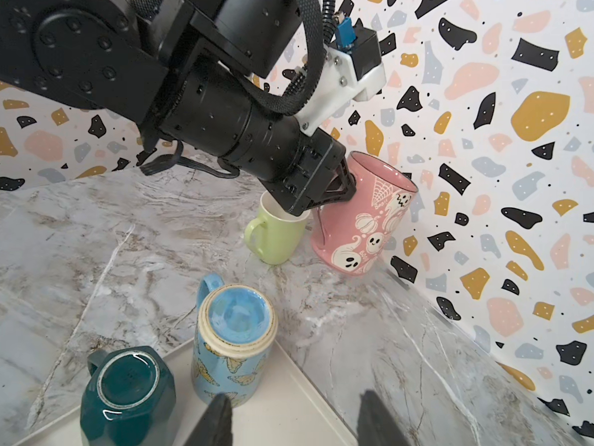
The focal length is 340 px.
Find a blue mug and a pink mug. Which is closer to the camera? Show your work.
Blue mug: at (235, 336), depth ≈ 33.1 cm
Pink mug: at (354, 225), depth ≈ 37.1 cm
Comparison: 33.1 < 37.1
Closer: blue mug
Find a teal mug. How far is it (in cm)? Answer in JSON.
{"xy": [129, 427], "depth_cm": 26.5}
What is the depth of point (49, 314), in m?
0.418
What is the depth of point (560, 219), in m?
0.463
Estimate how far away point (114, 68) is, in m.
0.173
